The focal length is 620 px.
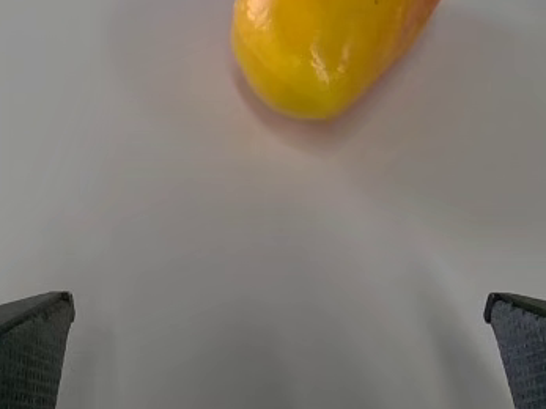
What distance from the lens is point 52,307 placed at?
9.2 centimetres

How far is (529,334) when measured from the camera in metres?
0.092

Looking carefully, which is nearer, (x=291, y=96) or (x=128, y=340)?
(x=128, y=340)

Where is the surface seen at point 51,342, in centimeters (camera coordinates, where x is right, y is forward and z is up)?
(-3.3, 9.0, -2.1)

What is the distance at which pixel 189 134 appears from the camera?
18.6 centimetres

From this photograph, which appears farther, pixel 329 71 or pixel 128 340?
pixel 329 71

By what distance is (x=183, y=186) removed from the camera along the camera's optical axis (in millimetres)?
170

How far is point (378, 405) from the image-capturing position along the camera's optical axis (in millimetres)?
133

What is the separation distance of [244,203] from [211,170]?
0.015 m

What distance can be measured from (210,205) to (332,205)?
0.111 ft

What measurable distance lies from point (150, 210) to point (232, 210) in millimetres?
22

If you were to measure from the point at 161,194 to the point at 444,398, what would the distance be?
0.087 m

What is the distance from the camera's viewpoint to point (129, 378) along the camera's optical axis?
126mm

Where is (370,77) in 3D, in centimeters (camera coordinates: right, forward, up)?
(2.7, 18.2, 3.5)

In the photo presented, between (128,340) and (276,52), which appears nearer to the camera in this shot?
(128,340)

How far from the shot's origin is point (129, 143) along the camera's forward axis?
0.180 metres

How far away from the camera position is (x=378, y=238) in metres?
0.168

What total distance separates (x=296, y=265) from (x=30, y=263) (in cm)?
6.4

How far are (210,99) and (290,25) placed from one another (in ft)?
0.131

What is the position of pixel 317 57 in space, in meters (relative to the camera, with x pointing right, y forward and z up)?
(0.011, 0.169, 0.038)

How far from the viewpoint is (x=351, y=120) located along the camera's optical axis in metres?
0.202
